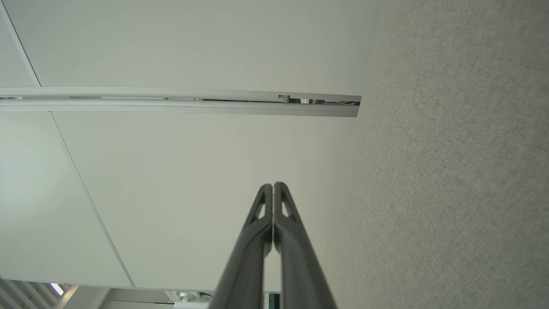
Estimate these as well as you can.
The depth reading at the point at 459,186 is one hundred sixty millimetres.
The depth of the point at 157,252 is nine hundred eighteen millimetres.
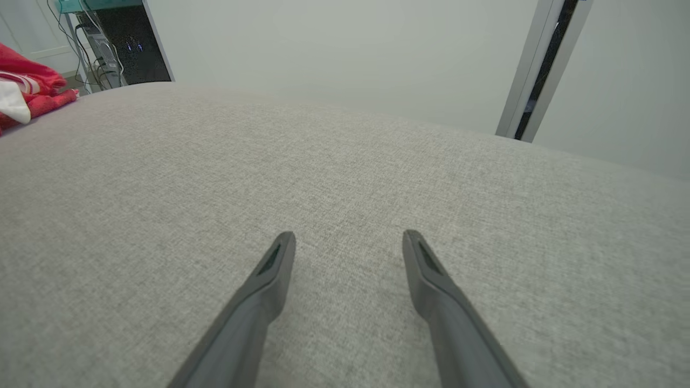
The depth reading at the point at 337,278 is one hundred thirteen millimetres.
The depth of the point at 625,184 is one hundred sixty-three millimetres.
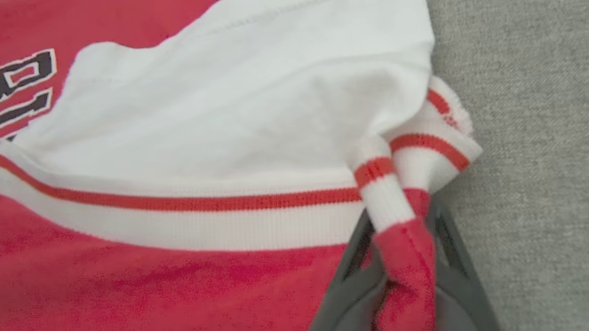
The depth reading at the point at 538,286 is ninety-one millimetres.
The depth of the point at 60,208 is one hundred fifty millimetres.
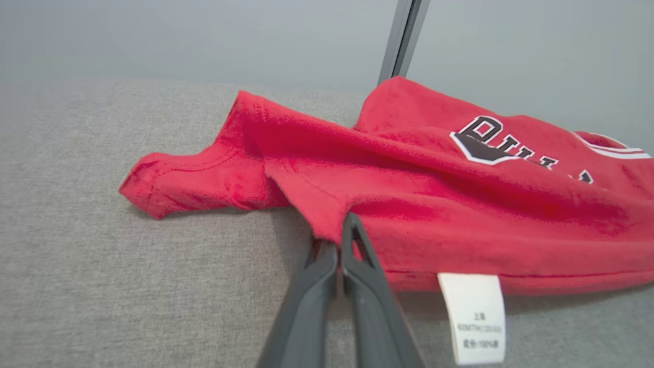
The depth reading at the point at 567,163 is two hundred forty-four millimetres.
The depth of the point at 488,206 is one hundred eighty-one millimetres.
